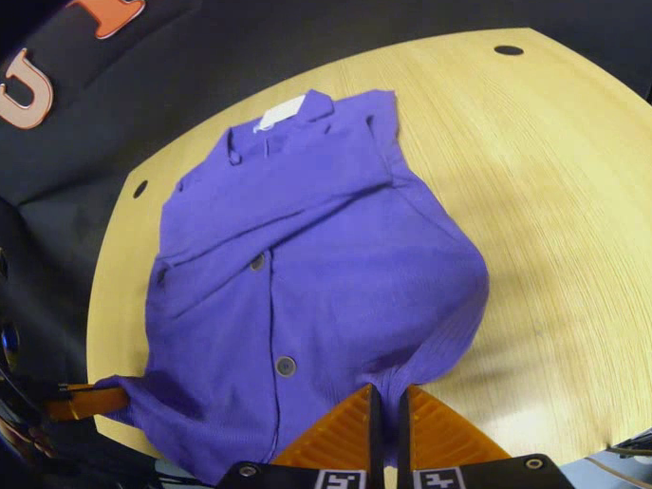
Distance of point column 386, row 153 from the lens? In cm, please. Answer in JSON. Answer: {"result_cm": 32.8}
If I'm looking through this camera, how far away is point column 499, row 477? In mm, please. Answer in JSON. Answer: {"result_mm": 49}
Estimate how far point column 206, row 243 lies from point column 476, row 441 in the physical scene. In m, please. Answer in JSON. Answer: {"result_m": 0.350}
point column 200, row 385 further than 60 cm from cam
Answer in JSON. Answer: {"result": false}
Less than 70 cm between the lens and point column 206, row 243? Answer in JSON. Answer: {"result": true}
